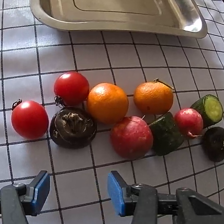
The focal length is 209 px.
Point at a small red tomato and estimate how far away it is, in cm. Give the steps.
Pixel: (29, 119)
Opposite edges: (29, 139), (30, 100)
Size in pixels = √((30 - 29)² + (139 - 100)²) = 39 px
Real size ≈ 3.6 cm
Distance from the camera = focal length × real size / size in pixels = 209 × 3.6 / 39 = 19.3 cm
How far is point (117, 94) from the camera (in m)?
0.192
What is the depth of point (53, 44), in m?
0.230
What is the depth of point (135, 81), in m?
0.238
